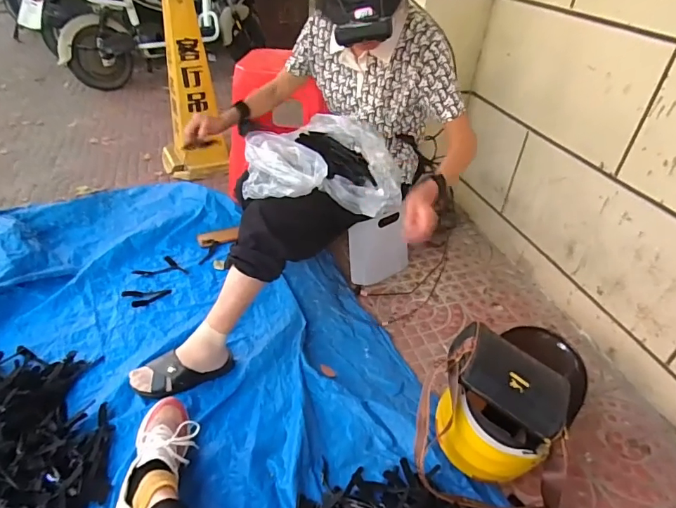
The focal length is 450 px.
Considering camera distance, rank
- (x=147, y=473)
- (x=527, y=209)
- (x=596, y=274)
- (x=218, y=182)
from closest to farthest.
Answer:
(x=147, y=473) < (x=596, y=274) < (x=527, y=209) < (x=218, y=182)

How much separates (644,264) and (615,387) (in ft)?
1.042

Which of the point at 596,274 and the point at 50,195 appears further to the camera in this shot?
the point at 50,195

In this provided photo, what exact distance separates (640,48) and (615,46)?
0.239 ft

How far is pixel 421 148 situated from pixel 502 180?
0.331m

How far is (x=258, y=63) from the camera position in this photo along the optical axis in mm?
1581

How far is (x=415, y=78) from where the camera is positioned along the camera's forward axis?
1.019 m

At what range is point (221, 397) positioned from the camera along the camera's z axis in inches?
40.73

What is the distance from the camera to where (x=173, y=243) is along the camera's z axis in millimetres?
1534

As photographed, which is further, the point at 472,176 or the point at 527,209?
the point at 472,176

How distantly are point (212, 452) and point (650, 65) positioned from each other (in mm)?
1246

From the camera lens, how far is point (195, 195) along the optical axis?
5.547 feet

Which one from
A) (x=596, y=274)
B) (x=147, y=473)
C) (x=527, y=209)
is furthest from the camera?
(x=527, y=209)

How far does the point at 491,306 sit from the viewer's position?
1327 millimetres

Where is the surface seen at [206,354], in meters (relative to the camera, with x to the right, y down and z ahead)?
(-0.301, 0.230, 1.032)

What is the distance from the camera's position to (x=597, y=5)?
1.099m

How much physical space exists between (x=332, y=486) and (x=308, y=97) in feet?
4.009

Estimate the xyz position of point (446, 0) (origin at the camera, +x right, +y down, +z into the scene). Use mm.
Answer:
(366, -855, 1518)

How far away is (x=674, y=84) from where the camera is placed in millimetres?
935

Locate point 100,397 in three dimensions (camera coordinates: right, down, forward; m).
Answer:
(-0.539, 0.327, 1.022)

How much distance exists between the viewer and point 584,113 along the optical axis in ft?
3.826

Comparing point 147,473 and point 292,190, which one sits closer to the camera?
point 147,473

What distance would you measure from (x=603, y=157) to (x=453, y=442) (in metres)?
0.794
